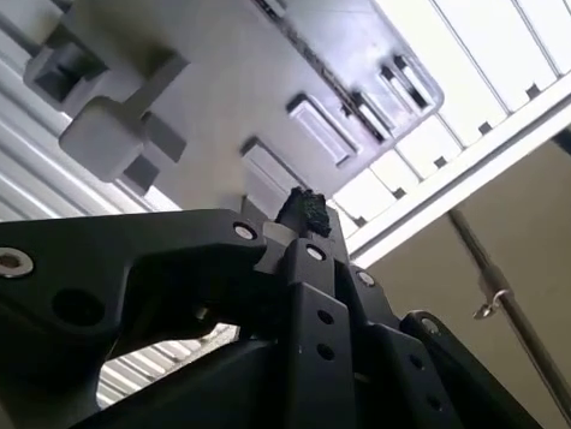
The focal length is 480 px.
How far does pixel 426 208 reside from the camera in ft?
1.264

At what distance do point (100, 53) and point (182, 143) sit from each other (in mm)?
78

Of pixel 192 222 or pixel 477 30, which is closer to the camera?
pixel 192 222

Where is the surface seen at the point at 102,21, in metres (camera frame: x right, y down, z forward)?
(-0.118, -0.125, 0.314)

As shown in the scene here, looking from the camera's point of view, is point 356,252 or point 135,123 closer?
point 135,123

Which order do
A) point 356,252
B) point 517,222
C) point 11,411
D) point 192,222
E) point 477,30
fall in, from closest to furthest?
point 11,411 → point 192,222 → point 477,30 → point 356,252 → point 517,222

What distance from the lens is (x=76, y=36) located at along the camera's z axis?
0.319 m

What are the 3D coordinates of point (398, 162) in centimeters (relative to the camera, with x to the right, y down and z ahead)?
(8.8, -4.0, 36.9)

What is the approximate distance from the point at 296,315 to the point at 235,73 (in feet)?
0.883

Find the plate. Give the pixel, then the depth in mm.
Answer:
(214, 59), 324 mm

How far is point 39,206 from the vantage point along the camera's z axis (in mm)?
387

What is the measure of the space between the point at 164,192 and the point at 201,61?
10.8 centimetres

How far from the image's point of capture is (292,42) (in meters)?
0.317

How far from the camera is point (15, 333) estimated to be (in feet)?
0.210

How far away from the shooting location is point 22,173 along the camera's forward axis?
0.373 m

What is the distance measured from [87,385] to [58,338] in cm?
1.2

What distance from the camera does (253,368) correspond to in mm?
80

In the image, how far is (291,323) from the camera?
85mm
